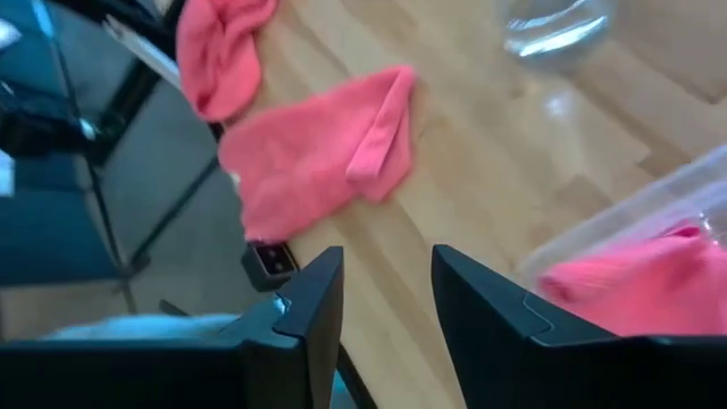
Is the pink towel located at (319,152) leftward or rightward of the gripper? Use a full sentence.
The side of the gripper that the pink towel located at (319,152) is on is the left.

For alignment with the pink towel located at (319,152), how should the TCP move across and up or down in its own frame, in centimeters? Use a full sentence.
The in-plane displacement from the gripper axis to the pink towel located at (319,152) amounts to 5.8 cm left and 3.5 cm down.

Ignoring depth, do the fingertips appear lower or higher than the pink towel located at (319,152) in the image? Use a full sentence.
In the image, the fingertips appear lower than the pink towel located at (319,152).

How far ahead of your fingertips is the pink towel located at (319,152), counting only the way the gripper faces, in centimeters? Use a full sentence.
Moving straight along its axis, the tool tip reaches the level of the pink towel located at (319,152) after 30.1 cm.

